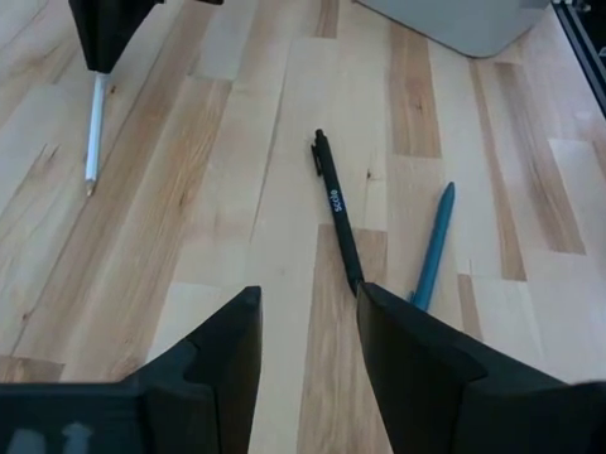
Of pixel (445, 87) and pixel (551, 372), the lower depth value goes to pixel (551, 372).
The z-distance from the camera to pixel (14, 222) is 0.27 m.
The distance between the lens and pixel (362, 133) is 0.34 m.
The nearer to the camera, of pixel (321, 153) and pixel (429, 390), is pixel (429, 390).
The camera sees pixel (227, 110) at a depth of 0.35 m.
The distance of pixel (445, 87) from pixel (362, 133) is about 0.10 m.
